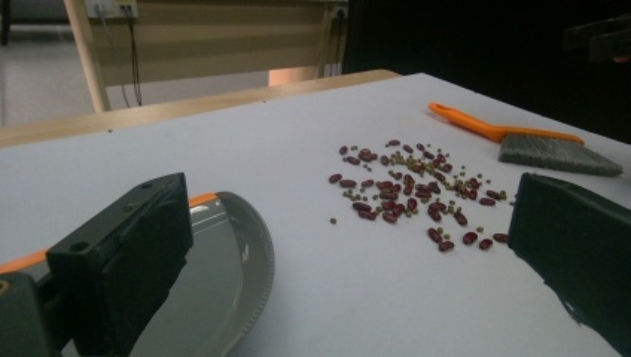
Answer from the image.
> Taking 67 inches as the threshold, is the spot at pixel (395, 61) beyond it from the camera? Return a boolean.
false
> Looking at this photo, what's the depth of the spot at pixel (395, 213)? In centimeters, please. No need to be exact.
About 28 centimeters.
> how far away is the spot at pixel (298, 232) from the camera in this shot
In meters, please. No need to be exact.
About 0.26 meters.
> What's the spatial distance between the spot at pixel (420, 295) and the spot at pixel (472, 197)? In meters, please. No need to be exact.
Around 0.14 meters, point to point.
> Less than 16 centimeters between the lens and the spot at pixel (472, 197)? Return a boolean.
false
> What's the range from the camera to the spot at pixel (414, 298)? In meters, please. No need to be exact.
The depth is 0.21 meters.
